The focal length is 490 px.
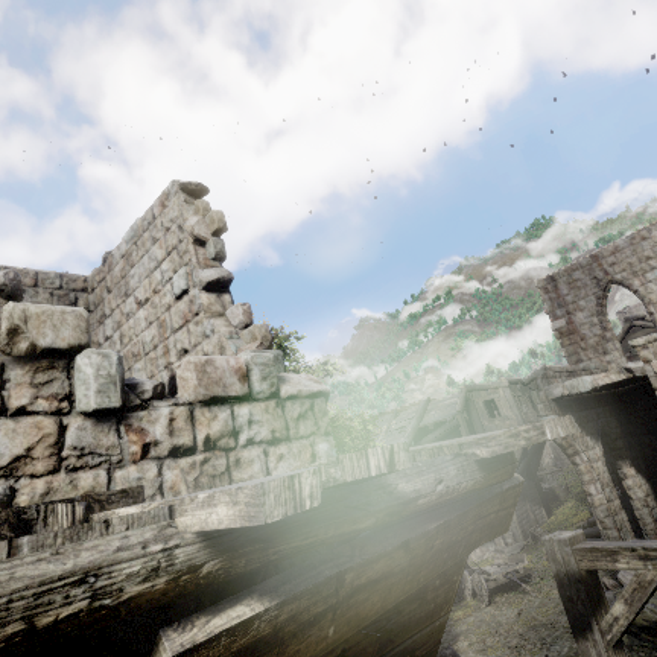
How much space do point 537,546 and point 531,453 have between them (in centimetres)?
535

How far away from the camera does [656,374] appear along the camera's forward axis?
1443 centimetres

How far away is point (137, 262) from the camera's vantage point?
8.40 meters

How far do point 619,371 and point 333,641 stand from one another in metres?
15.6

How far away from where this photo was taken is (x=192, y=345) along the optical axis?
6.84 metres

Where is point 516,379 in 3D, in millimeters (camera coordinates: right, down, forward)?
(10925, 2848, 28103)

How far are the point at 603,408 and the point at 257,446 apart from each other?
57.8ft

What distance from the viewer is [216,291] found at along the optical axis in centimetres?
691

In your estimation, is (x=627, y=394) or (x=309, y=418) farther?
(x=627, y=394)

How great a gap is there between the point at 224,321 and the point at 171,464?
288cm

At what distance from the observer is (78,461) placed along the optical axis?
359 cm

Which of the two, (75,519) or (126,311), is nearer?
(75,519)

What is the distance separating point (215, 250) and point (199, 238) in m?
0.29

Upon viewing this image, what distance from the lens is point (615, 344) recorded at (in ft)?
64.7

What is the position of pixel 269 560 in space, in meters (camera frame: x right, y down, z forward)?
(-0.23, 0.94, 2.09)

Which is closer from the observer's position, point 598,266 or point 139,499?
point 139,499

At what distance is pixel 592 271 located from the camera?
2034 centimetres

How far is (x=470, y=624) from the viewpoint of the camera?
16.9 m

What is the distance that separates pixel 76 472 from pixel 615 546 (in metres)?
4.44

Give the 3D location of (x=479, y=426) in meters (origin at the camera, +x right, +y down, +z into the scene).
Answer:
(8.33, 5.26, 26.84)

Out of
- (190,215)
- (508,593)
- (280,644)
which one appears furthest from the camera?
(508,593)

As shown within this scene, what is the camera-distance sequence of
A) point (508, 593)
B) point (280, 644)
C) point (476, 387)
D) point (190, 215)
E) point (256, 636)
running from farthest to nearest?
point (476, 387), point (508, 593), point (190, 215), point (280, 644), point (256, 636)

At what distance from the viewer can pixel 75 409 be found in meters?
3.70
